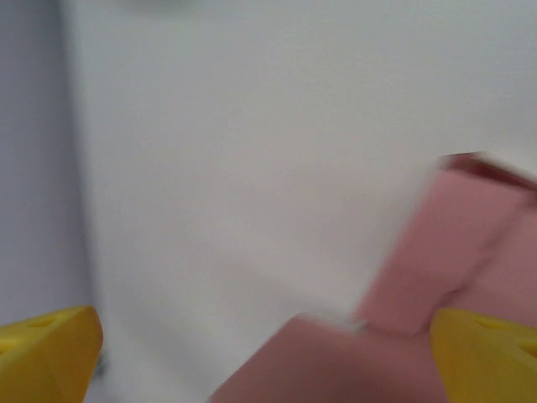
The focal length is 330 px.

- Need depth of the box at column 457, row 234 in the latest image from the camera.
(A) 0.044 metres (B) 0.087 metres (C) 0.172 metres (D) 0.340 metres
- C
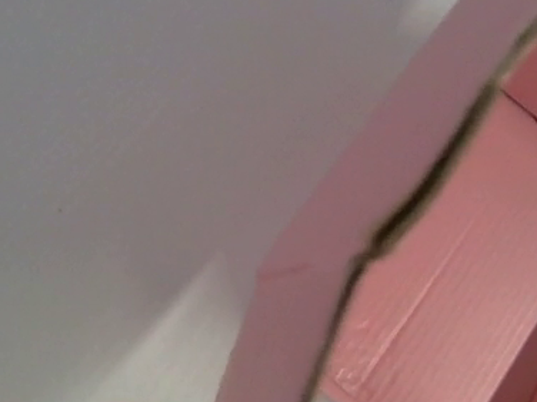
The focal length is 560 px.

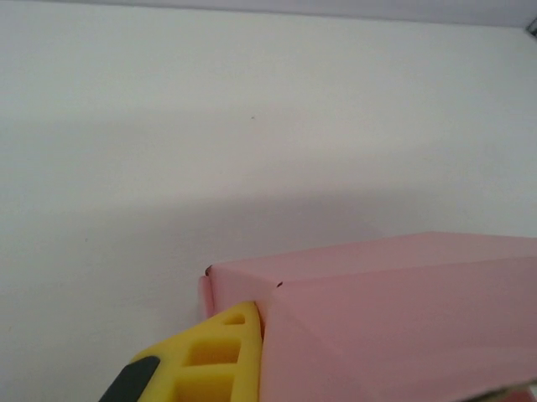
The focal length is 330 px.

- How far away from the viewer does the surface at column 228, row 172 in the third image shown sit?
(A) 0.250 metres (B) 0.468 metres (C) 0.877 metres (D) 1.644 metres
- A
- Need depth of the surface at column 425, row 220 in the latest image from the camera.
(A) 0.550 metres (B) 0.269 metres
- B
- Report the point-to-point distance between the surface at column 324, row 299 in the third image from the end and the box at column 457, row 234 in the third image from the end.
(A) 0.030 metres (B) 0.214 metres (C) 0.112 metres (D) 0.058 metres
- C
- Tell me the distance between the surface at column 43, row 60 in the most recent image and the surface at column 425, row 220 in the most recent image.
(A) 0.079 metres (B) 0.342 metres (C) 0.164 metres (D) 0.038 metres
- B
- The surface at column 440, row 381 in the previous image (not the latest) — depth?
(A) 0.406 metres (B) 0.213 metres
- B
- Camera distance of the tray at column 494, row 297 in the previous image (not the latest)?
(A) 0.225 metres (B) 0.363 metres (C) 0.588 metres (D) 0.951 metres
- A
